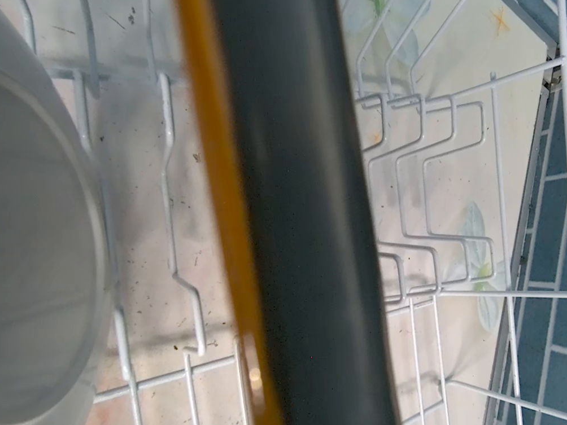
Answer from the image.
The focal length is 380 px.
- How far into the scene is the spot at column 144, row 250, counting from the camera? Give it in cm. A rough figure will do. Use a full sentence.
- From the viewpoint of this photo, the spot at column 144, row 250 is 24 cm away.
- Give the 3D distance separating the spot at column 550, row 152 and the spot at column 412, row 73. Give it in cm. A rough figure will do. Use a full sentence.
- The segment joining the spot at column 550, row 152 and the spot at column 412, row 73 has a length of 25 cm.
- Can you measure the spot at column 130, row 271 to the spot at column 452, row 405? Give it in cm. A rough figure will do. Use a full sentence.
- The straight-line distance between the spot at column 130, row 271 and the spot at column 452, row 405 is 27 cm.
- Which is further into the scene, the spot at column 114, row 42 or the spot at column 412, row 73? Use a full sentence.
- Between the spot at column 114, row 42 and the spot at column 412, row 73, the object deeper in the scene is the spot at column 412, row 73.
